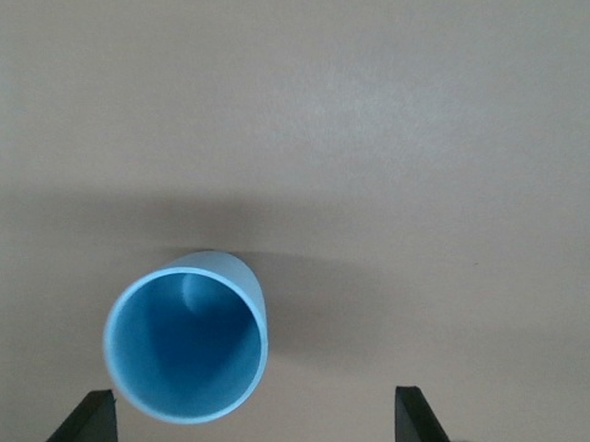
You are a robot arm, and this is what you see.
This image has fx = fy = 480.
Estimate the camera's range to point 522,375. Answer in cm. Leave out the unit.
33

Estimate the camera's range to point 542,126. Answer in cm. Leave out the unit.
31

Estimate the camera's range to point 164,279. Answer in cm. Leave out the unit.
31

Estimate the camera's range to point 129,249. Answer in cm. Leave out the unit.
32

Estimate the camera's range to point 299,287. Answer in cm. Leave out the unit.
33

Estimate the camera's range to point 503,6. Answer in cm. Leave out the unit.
30

